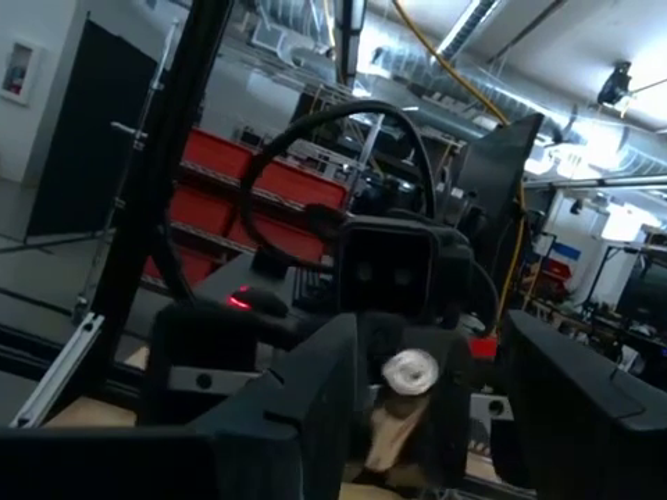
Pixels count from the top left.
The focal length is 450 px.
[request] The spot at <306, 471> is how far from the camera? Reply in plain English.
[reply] That's 65 millimeters.
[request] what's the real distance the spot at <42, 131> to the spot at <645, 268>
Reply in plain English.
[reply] My estimate is 6039 millimeters.
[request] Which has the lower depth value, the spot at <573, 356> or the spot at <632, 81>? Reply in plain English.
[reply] Closer: the spot at <573, 356>
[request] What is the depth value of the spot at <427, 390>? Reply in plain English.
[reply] Around 151 millimeters.
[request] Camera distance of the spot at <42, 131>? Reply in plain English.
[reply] Looks like 4287 millimeters.
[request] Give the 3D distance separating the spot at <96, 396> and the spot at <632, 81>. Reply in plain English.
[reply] Estimated: 4498 millimeters.
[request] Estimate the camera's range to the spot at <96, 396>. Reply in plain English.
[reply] Approximately 600 millimeters.
